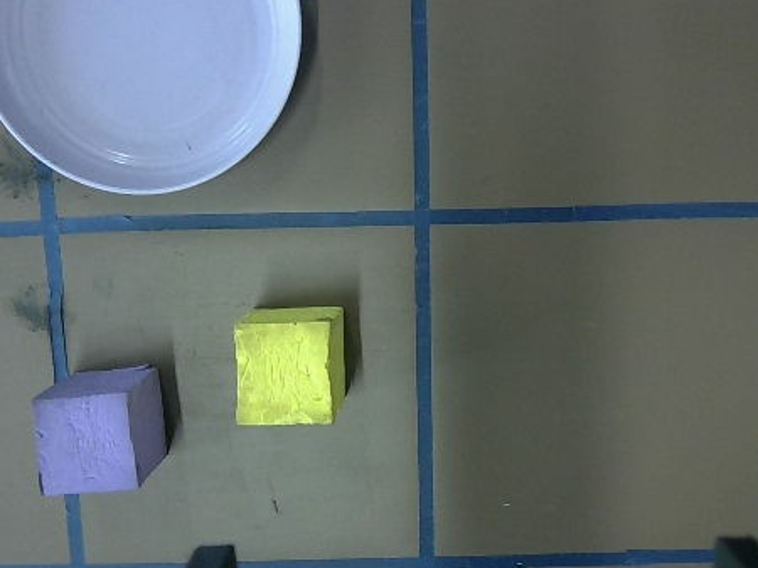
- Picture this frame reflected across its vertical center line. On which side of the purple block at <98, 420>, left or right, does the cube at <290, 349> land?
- Left.
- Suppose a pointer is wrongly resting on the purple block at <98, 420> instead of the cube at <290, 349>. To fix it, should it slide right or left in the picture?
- Right.
